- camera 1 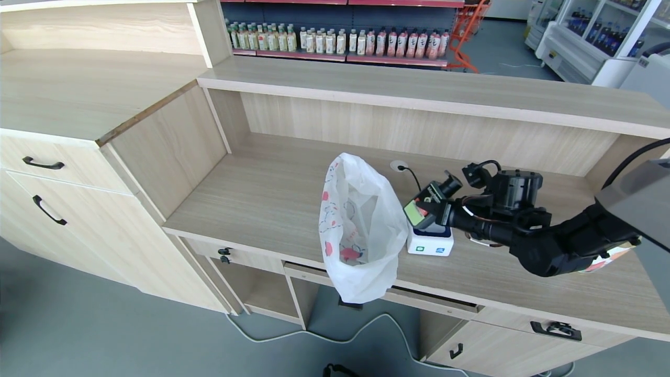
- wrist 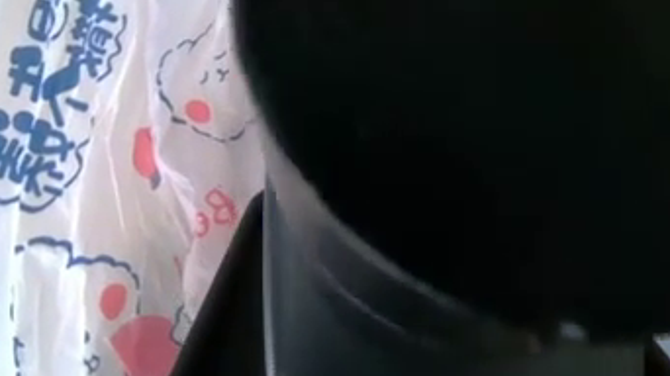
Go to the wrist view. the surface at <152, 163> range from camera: 30.6 cm
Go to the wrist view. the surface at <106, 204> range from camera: 30.1 cm
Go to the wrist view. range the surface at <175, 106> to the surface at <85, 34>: 4.9 cm
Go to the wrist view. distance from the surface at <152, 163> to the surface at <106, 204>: 2.8 cm
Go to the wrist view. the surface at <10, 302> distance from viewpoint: 28.2 cm
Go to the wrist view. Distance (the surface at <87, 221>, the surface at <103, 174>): 2.3 cm
